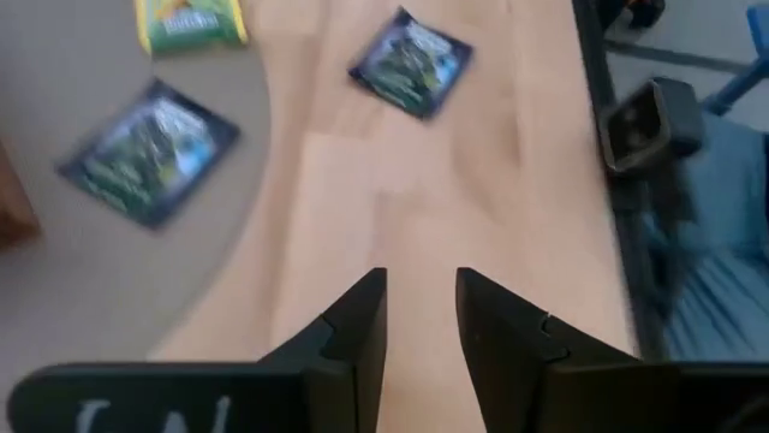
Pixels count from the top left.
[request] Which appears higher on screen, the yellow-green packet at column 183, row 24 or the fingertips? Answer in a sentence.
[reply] The yellow-green packet at column 183, row 24 is higher in the picture.
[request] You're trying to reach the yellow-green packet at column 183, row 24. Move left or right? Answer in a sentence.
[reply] Measured against the claw, the yellow-green packet at column 183, row 24 lies left.
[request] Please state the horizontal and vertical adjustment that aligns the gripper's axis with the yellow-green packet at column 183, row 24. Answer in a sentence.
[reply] In the gripper's own frame, pointing the fingers straight at the yellow-green packet at column 183, row 24 calls for a shift of 14.4cm left and 8.9cm up.
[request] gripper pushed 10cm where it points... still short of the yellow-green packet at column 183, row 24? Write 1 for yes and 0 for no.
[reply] 1
